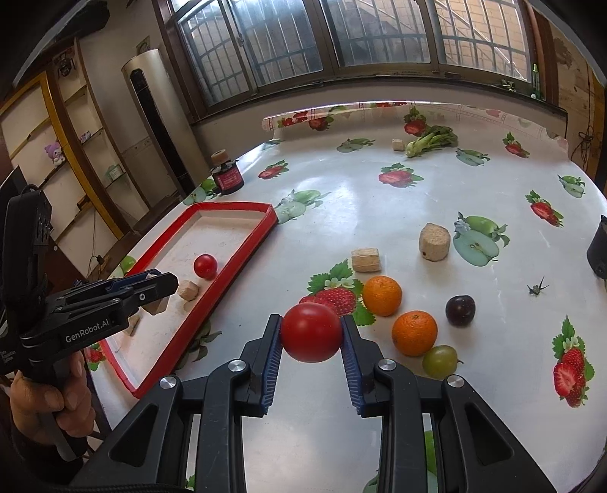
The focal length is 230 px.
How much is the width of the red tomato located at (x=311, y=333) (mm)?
28 millimeters
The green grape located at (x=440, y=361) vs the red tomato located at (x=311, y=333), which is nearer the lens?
The red tomato
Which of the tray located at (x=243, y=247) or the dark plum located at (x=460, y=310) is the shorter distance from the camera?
The dark plum
